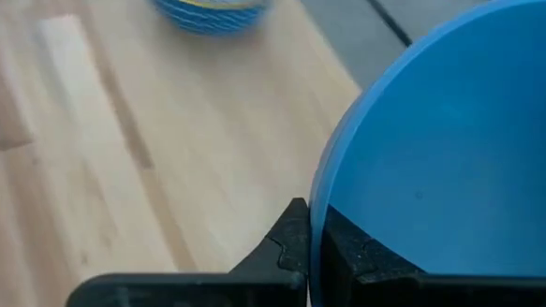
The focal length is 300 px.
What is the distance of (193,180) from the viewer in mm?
378

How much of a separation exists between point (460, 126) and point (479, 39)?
0.040 m

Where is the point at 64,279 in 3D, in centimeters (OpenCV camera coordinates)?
(-21.3, 12.9, 31.0)

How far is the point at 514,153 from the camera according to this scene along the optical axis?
14.4 centimetres

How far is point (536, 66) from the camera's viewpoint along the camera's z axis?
125 millimetres

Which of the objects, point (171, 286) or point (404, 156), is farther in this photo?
point (404, 156)

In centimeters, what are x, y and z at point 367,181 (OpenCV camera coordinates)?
(4.0, 1.2, 12.8)

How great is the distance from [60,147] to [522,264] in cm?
44.7

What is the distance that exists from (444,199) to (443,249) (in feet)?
0.083

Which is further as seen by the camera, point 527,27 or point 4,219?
point 4,219

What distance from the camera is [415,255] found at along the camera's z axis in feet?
0.465

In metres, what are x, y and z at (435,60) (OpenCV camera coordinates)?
(0.062, -0.035, 0.114)

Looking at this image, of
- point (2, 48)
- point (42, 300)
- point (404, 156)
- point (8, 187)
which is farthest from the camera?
point (2, 48)

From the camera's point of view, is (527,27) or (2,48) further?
(2,48)

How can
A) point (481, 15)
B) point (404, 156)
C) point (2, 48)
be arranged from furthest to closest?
1. point (2, 48)
2. point (404, 156)
3. point (481, 15)

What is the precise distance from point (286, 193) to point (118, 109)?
246 millimetres

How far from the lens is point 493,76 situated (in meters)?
0.125

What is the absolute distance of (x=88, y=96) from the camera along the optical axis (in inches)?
15.90

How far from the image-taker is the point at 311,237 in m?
0.085

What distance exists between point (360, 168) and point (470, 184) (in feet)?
0.218

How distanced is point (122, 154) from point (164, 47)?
0.180 m

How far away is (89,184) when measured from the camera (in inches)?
14.01

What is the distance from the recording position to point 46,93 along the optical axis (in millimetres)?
397
